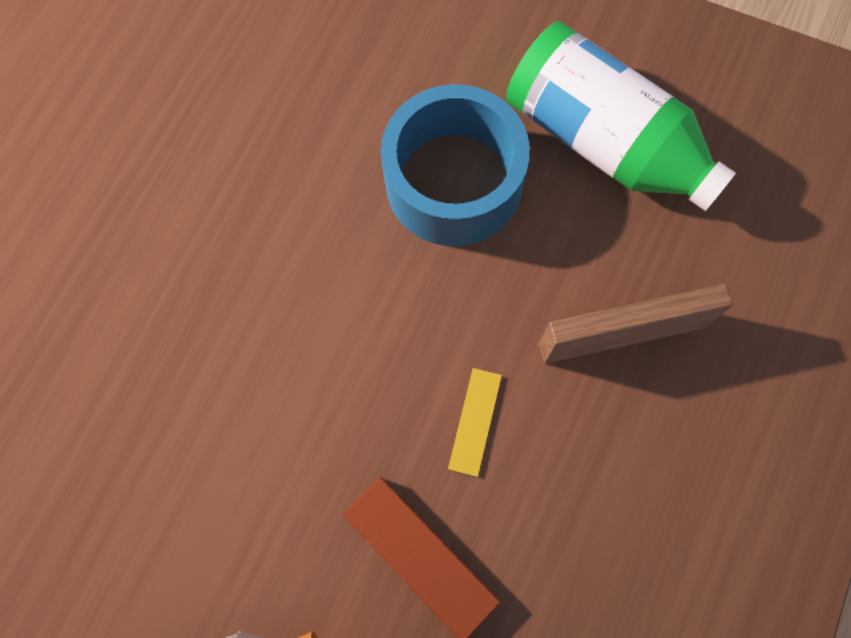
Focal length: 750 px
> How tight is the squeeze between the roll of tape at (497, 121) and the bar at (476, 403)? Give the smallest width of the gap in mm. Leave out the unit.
87
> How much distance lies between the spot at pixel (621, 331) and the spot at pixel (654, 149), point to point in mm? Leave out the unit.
119
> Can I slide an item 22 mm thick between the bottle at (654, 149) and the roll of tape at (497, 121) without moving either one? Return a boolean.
false
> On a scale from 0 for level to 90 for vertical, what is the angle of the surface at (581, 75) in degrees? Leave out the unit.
12
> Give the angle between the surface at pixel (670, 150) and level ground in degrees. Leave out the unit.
39
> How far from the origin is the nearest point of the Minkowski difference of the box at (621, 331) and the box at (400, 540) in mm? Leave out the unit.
127
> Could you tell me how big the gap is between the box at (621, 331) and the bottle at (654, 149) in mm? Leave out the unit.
59
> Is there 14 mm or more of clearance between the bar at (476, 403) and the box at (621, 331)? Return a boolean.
true
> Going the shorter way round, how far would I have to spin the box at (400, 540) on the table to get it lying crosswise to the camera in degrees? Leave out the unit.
45
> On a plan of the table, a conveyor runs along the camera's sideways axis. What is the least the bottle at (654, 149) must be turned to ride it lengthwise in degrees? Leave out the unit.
40
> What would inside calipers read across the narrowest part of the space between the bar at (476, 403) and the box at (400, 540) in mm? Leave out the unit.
33
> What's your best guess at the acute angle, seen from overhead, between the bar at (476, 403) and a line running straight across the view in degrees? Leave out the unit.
75
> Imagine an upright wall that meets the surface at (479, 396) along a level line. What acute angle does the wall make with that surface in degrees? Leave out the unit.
90
